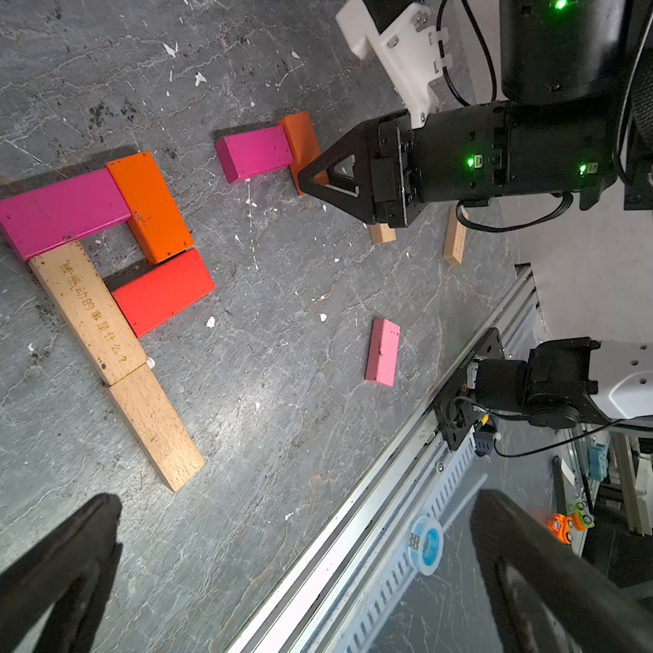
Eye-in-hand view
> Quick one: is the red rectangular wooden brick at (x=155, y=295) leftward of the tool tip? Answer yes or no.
Yes.
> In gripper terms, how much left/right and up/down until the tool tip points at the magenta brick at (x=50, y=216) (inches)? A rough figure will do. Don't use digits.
Left by five inches / up by two inches.
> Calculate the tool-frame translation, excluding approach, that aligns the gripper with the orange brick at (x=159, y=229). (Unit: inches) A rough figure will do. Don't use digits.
Left by three inches / up by one inch.
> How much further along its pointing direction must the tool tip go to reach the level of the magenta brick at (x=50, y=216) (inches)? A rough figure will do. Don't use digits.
Five inches.
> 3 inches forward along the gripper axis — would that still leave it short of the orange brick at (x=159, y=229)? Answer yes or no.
Yes.
